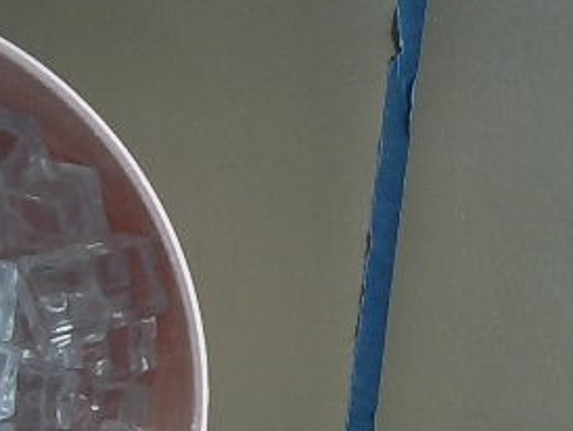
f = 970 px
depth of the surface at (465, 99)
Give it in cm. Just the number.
33.6
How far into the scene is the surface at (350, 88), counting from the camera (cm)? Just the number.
33.9
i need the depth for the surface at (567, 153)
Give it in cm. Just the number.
33.4
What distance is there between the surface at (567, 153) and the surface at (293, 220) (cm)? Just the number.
9.8
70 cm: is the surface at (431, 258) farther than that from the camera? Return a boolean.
False
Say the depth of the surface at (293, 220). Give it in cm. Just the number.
33.8
